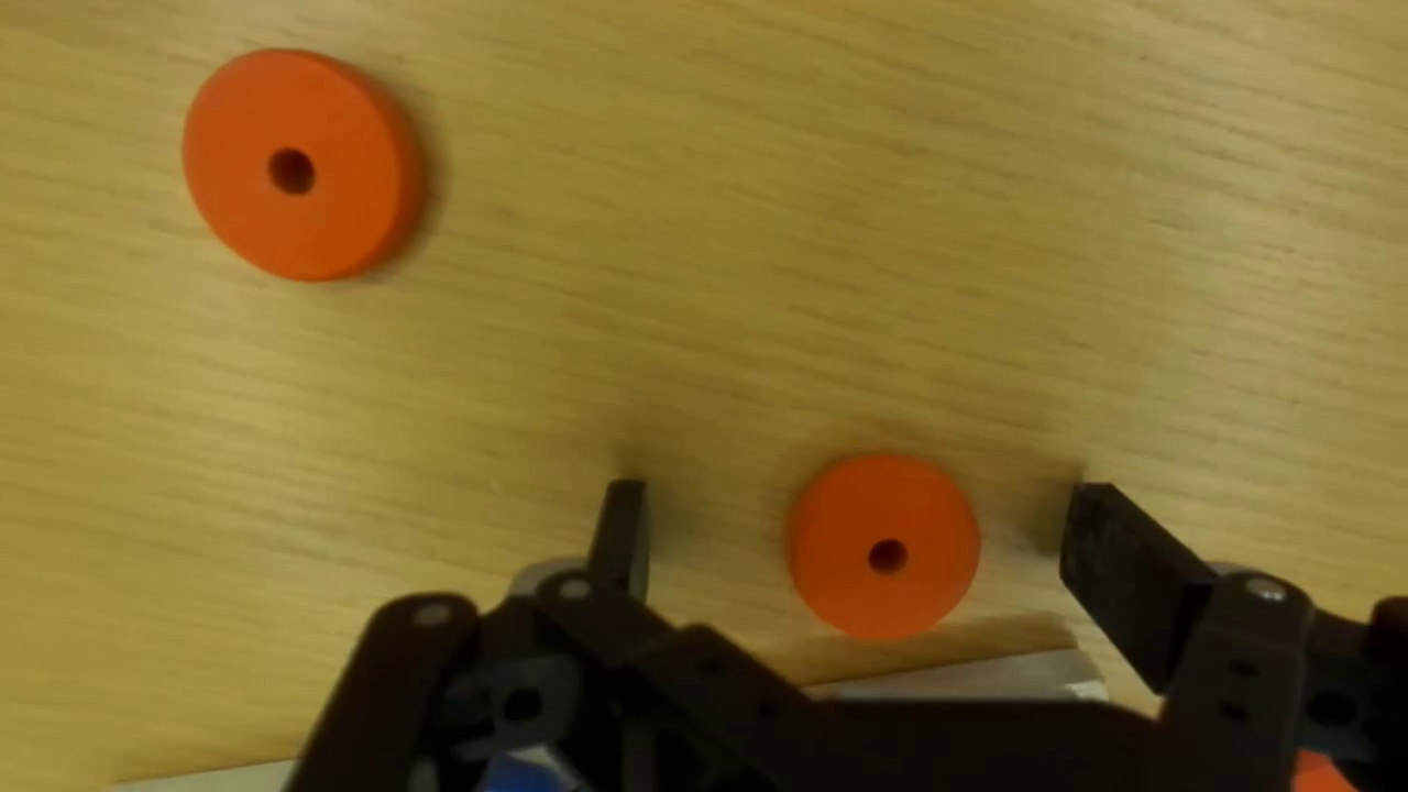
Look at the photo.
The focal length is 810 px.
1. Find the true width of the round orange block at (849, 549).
4 centimeters.
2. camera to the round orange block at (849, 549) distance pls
15 centimeters.
